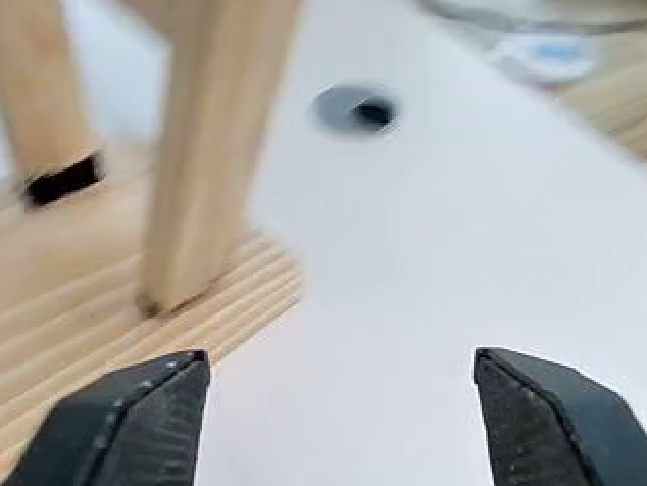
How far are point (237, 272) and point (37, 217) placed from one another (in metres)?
0.09

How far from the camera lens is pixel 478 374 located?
9.9 centimetres

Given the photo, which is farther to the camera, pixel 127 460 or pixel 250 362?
pixel 250 362

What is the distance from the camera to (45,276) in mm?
247

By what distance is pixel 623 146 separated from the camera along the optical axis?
14.07 inches

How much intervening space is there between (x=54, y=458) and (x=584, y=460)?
0.183 feet

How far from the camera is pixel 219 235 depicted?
0.23 meters

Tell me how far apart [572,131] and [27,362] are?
304mm

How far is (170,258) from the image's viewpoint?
217mm

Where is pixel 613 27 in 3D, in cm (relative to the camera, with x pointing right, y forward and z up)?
(19.7, 44.7, 14.3)

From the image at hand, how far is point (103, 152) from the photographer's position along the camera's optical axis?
0.973ft

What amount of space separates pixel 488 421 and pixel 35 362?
0.598 ft

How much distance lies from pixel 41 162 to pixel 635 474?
0.845 feet

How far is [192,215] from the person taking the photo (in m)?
0.21

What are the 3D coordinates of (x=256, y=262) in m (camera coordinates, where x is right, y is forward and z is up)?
(-0.028, 0.264, -0.008)

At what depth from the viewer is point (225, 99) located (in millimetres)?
179

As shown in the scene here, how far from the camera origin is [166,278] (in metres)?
0.22

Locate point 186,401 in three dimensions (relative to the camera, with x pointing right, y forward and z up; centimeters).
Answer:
(-2.0, 8.9, -2.3)
